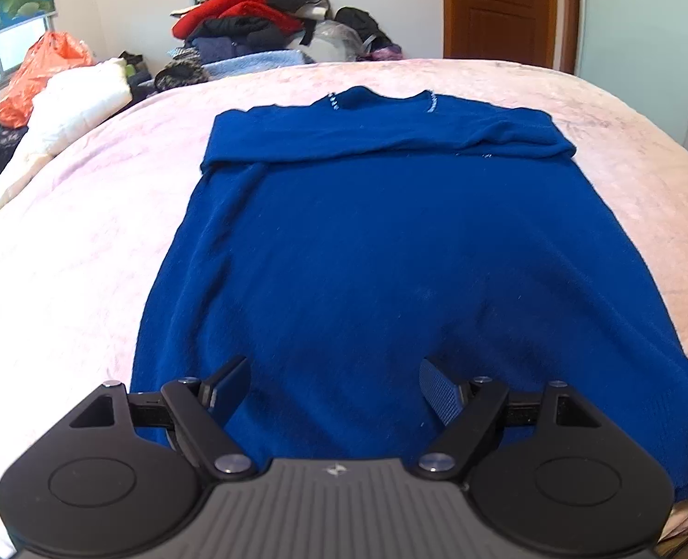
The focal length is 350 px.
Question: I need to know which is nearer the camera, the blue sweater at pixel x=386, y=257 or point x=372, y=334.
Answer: point x=372, y=334

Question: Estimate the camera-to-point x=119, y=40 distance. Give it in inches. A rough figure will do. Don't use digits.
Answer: seventy-two inches

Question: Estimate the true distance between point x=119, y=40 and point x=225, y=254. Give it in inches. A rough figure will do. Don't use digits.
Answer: one hundred eighteen inches

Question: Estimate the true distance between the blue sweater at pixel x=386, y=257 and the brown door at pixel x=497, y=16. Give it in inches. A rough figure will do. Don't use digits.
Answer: ninety-nine inches

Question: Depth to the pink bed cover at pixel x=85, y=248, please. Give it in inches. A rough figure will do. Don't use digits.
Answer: eleven inches

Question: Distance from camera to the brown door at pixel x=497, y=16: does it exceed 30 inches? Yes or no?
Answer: yes

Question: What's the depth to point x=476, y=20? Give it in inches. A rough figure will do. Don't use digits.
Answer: sixty-eight inches

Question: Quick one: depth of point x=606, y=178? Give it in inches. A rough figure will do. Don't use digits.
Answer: twelve inches

